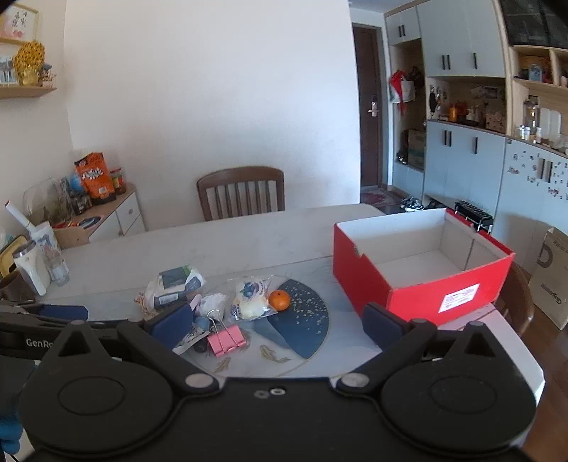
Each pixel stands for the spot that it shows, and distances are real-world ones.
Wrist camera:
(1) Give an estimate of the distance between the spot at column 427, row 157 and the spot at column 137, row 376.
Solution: About 2.93 m.
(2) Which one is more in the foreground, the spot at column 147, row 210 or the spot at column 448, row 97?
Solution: The spot at column 147, row 210.
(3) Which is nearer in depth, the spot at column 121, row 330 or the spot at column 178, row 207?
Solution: The spot at column 121, row 330.
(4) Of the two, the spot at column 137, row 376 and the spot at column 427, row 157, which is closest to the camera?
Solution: The spot at column 137, row 376.
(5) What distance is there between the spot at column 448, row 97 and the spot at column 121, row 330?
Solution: About 3.14 m.
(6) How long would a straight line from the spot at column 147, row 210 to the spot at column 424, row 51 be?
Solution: About 2.82 m.
